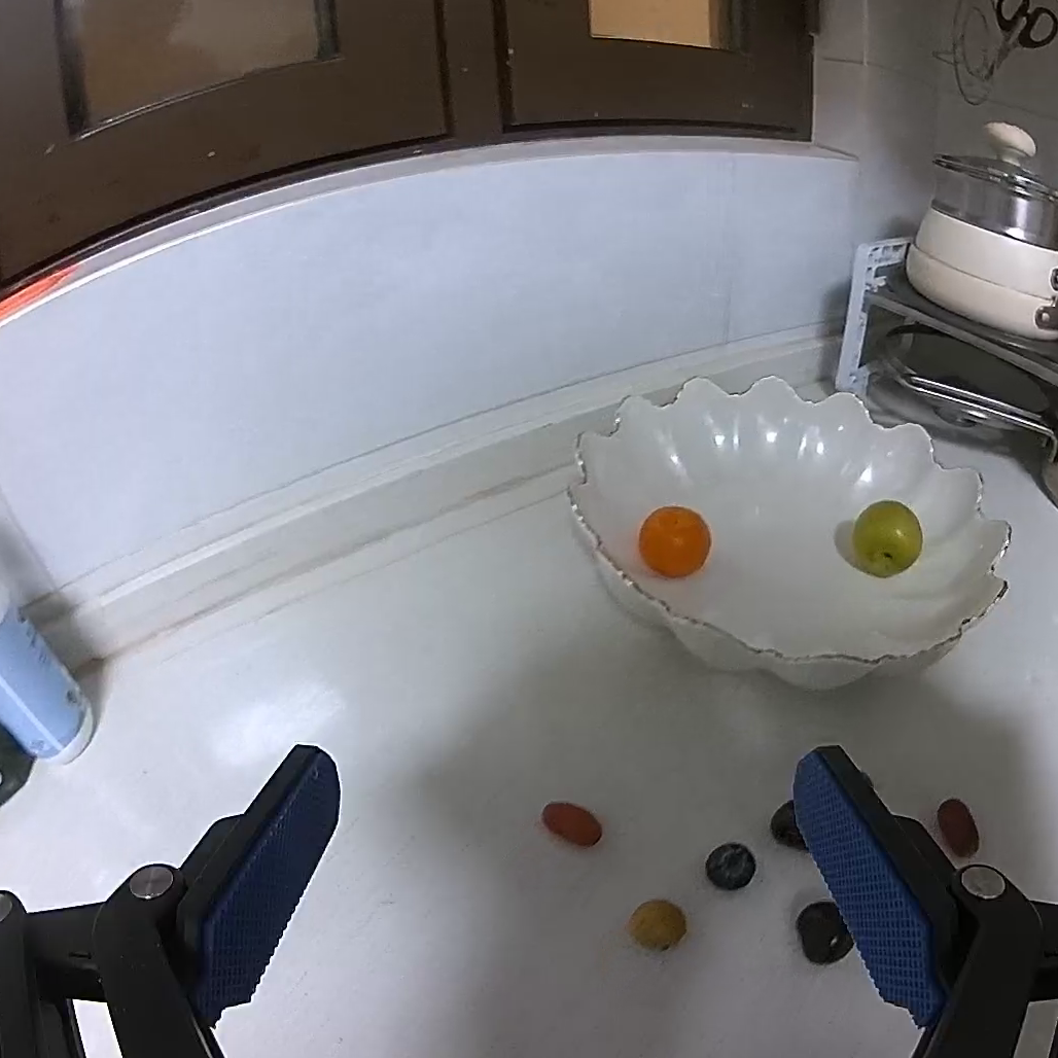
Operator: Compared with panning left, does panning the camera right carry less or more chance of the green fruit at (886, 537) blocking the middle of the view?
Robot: more
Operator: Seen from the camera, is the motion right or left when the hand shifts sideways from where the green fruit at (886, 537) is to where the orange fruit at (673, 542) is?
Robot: left
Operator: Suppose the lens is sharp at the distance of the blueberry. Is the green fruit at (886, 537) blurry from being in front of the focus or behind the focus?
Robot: behind the focus
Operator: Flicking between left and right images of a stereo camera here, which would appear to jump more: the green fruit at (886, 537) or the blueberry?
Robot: the blueberry
